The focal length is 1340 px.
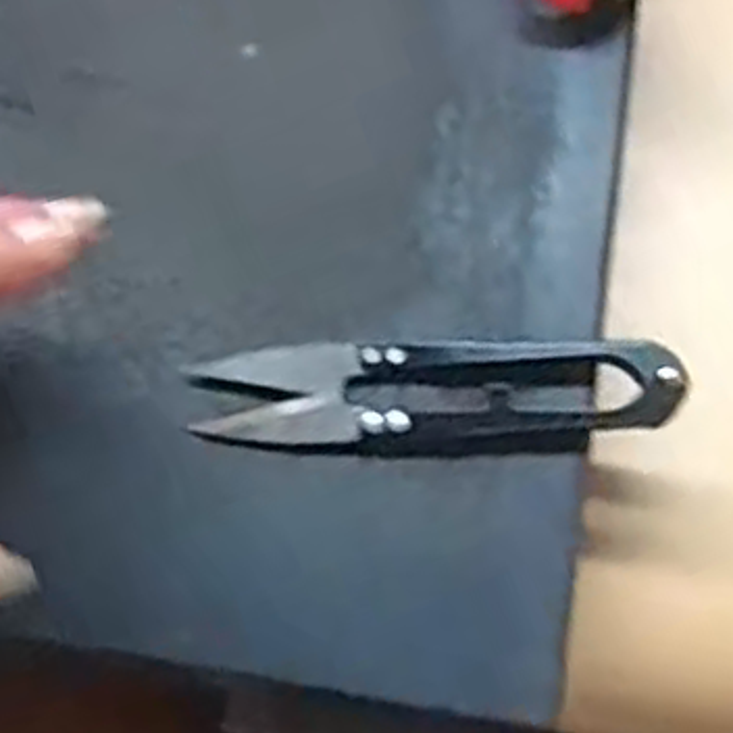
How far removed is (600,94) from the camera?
0.31 metres

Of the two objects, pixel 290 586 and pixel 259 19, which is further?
pixel 259 19

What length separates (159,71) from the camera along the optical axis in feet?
1.02

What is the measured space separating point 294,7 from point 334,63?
1.8 centimetres

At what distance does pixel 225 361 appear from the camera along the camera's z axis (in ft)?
0.92

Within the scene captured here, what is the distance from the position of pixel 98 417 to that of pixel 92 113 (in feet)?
0.24

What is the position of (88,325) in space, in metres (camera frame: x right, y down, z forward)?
(-0.059, -0.009, 0.286)

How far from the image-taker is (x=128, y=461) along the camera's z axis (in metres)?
0.28

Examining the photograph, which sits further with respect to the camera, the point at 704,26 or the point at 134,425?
the point at 704,26

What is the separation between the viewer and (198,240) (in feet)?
0.97

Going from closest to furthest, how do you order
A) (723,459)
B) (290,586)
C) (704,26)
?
(290,586) → (723,459) → (704,26)

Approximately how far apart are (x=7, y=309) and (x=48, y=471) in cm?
3.8

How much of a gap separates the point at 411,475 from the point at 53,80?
12.6 cm

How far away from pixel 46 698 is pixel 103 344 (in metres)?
0.25

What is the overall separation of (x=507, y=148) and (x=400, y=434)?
2.85 inches

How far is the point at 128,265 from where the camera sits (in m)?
0.29

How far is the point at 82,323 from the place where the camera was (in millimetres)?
286

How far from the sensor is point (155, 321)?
28.7cm

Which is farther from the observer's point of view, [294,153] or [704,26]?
[704,26]

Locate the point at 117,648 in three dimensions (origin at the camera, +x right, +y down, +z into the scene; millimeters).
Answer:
(-48, 54, 262)

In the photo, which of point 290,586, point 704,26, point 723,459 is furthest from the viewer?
point 704,26

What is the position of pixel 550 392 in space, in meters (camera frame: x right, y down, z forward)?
(0.038, 0.005, 0.280)

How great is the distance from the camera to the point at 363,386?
28.0cm
